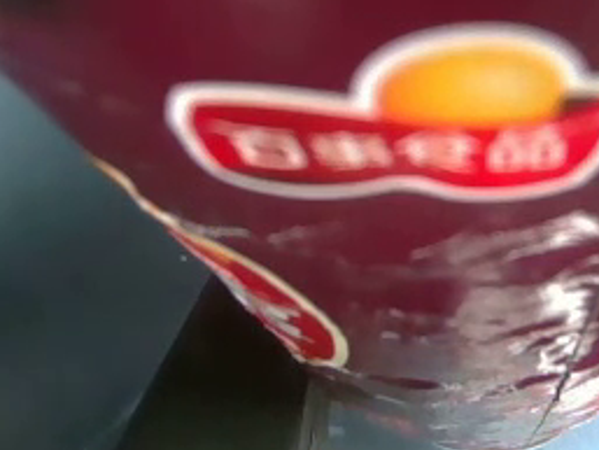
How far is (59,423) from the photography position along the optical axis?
233mm

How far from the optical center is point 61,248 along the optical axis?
260mm

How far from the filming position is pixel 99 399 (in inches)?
9.25

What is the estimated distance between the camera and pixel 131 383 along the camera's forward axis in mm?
236

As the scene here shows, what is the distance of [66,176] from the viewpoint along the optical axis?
10.72 inches

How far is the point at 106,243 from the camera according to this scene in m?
0.259

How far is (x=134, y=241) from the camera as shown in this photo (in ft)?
0.848

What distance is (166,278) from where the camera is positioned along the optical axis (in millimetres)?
251
